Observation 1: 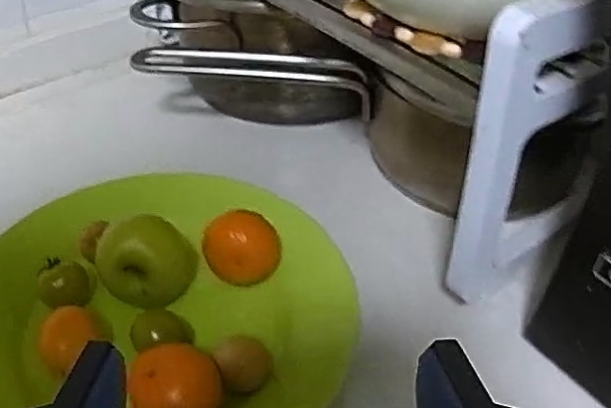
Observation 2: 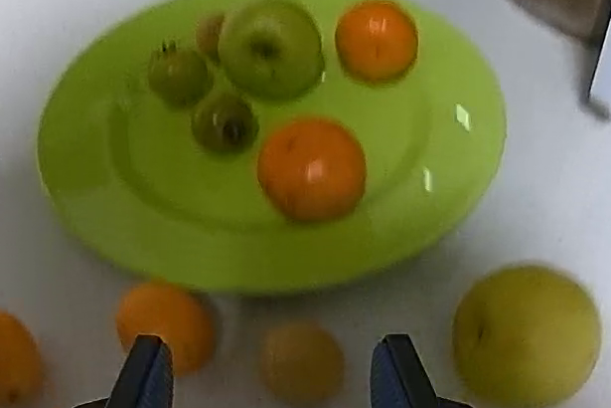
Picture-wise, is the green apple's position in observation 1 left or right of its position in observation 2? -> left
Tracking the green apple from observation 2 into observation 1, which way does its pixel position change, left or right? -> left
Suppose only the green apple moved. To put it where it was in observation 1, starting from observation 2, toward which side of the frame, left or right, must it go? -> left
